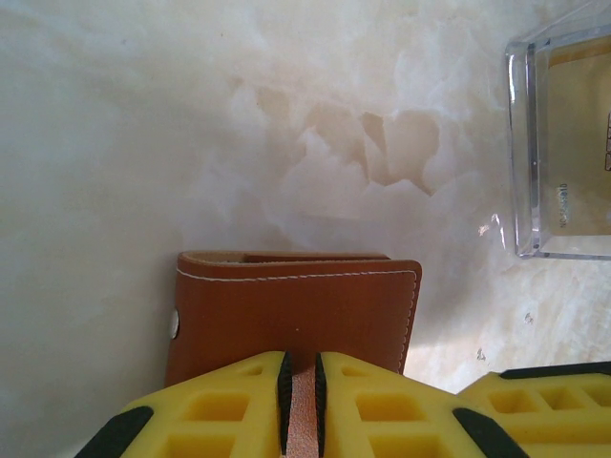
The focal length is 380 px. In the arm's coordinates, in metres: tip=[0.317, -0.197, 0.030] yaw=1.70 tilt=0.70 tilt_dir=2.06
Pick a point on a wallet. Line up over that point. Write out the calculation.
Wallet: at (295, 304)
Spot straight below the gripper: (296, 364)
Gap right in the picture ~ -0.001 m
Gap up in the picture ~ 0.017 m
Picture right, in the arm's axes = (cos(yaw), sin(yaw)) = (cos(1.70), sin(1.70)) = (-0.129, 0.992)
Picture up, in the arm's axes = (-sin(yaw), cos(yaw)) = (-0.992, -0.129)
Move = gap right * picture right + gap up * picture up = -0.001 * (-0.129, 0.992) + 0.017 * (-0.992, -0.129) = (-0.017, -0.003) m
New position = tip + move = (0.317, -0.197) + (-0.017, -0.003) = (0.300, -0.200) m
Distance to move = sqrt((-0.017)**2 + (-0.003)**2) = 0.017 m
Lined up before the move (within 0.02 m)? 0.017 < 0.02, so yes
